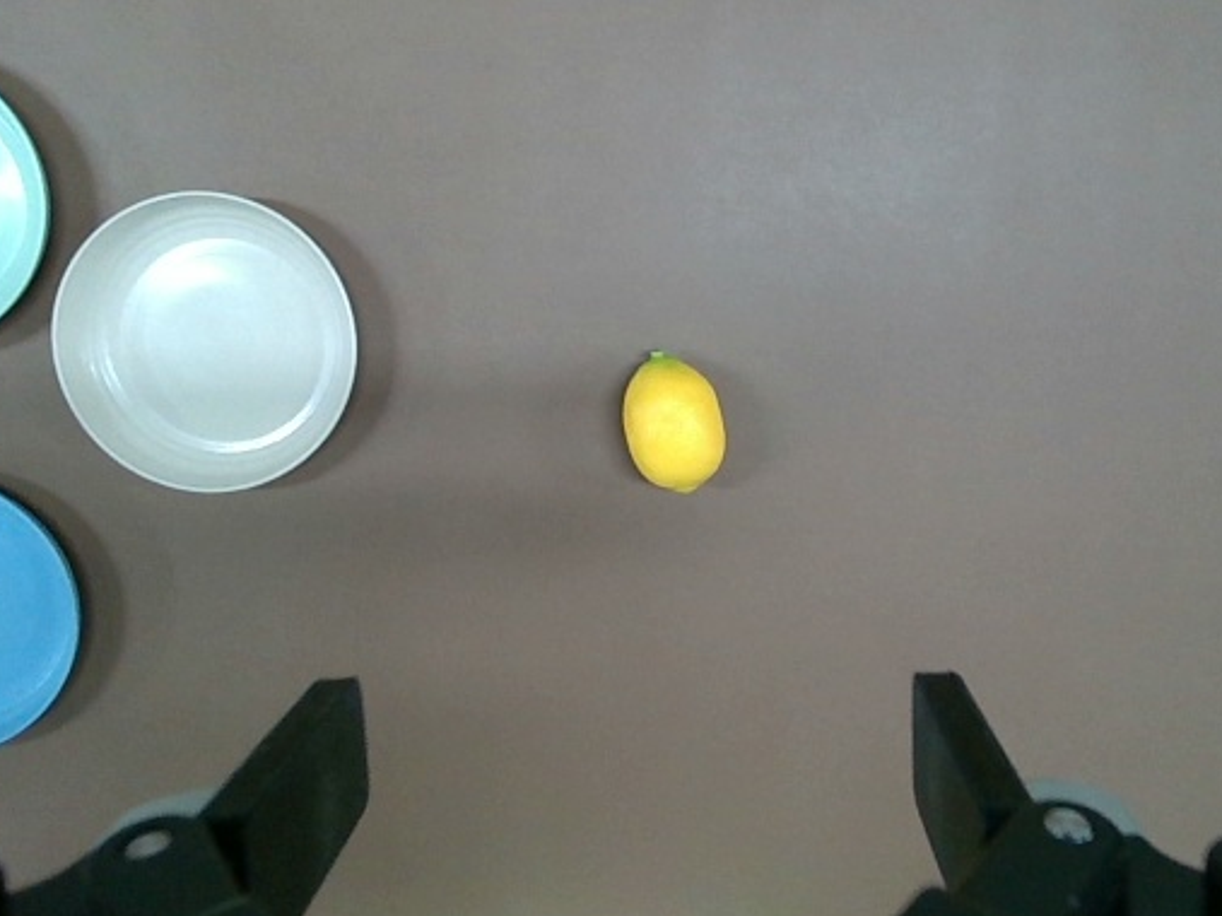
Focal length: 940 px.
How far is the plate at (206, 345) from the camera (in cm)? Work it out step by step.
Real size ≈ 19.5 cm
Edge pixels: (54, 342), (355, 342)
Size in the image = 355 - 54 = 301 px
Distance = focal length × real size / size in the image = 940 × 19.5 / 301 = 60.9 cm
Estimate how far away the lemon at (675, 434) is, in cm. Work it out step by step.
Real size ≈ 9.1 cm
Edge pixels: (659, 354), (687, 493)
Size in the image = √((687 - 659)² + (493 - 354)²) = 142 px
Distance = focal length × real size / size in the image = 940 × 9.1 / 142 = 60.2 cm
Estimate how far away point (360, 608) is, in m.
0.650
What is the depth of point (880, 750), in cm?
66.4
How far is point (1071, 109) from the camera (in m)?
0.623
